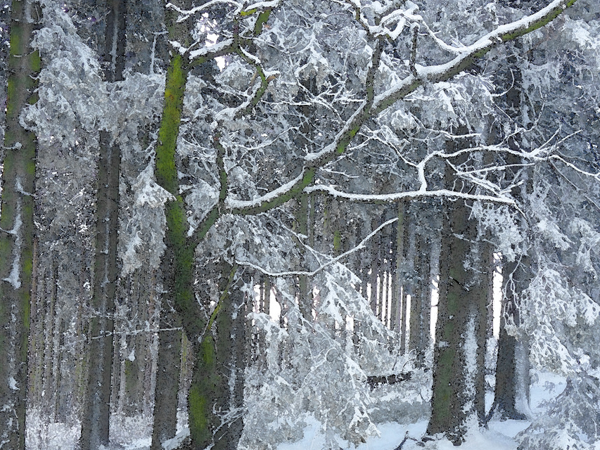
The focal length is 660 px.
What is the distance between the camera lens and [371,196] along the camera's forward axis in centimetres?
724

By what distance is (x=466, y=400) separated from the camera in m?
10.00

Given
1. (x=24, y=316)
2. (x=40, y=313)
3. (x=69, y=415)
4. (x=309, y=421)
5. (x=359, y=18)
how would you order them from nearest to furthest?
(x=359, y=18), (x=24, y=316), (x=309, y=421), (x=69, y=415), (x=40, y=313)

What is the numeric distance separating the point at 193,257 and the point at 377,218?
14.7m

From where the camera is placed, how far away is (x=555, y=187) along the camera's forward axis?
1047 cm

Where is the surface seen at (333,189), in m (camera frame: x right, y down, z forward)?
(0.38, -0.39, 7.43)

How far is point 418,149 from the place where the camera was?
12.5m

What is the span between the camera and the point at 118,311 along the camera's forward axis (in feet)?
48.3

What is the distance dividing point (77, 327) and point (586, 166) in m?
19.8

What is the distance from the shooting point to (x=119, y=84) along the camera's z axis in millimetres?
10269

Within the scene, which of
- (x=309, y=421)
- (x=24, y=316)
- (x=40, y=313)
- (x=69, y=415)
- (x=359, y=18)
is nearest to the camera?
(x=359, y=18)

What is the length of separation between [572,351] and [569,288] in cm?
88

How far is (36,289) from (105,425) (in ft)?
47.7

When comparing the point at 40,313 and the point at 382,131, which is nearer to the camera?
the point at 382,131

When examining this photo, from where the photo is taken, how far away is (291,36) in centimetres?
968

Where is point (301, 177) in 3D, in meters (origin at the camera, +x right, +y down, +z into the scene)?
(0.01, -0.53, 7.55)

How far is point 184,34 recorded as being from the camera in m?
9.09

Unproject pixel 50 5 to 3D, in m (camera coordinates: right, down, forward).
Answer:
(-3.31, -2.89, 9.00)

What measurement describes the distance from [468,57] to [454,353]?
5.21m

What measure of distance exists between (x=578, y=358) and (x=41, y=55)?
848 cm

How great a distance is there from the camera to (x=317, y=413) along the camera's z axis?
8.27 meters

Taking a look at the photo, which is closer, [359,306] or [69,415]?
[359,306]

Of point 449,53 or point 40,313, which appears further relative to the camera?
point 40,313
